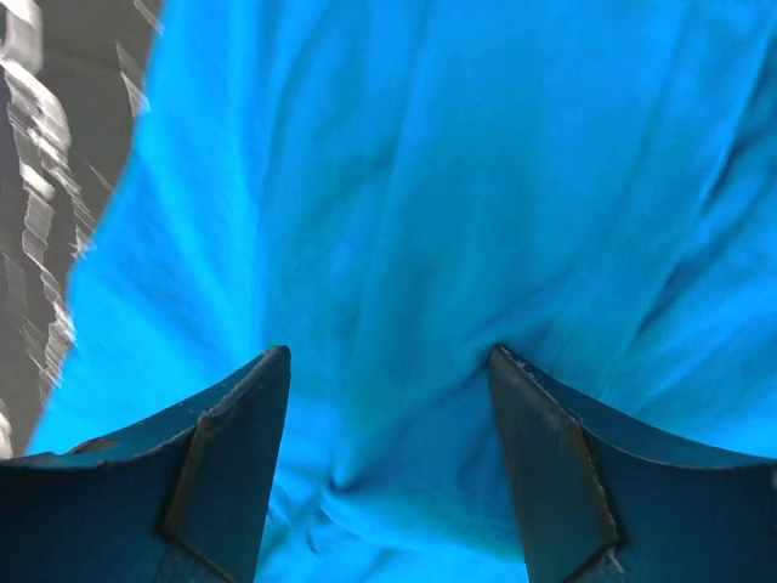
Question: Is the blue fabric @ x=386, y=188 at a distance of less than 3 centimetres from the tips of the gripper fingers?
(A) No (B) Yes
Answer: (A)

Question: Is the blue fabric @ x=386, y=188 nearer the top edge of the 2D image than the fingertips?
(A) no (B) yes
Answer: (B)

